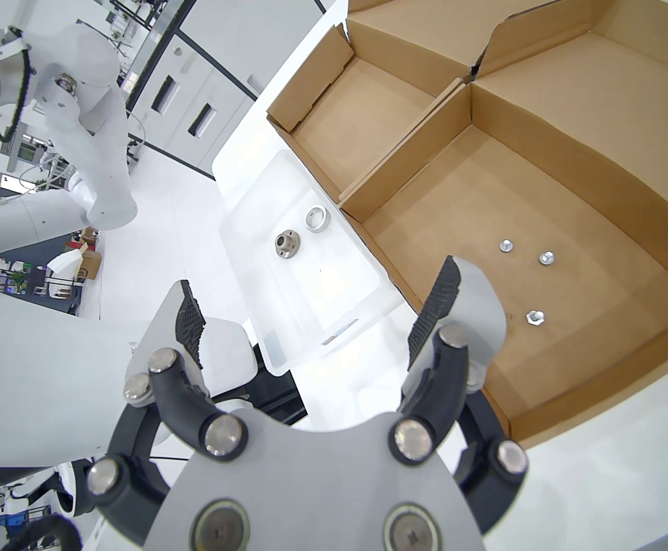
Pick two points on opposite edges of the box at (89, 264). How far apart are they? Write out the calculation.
Actual size ≈ 41.8 cm
Opposite edges: (86, 278), (93, 251)
Size in pixels = √((93 - 86)² + (278 - 251)²) = 28 px
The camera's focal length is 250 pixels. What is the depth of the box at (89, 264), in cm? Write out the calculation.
Depth = focal length · actual size / size in pixels = 250 · 41.8 / 28 = 373.2 cm
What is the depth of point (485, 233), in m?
0.293
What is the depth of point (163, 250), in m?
2.574
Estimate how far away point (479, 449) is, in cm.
6.5
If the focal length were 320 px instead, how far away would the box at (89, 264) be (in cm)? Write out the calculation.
Depth = focal length · actual size / size in pixels = 320 · 41.8 / 28 = 477.7 cm
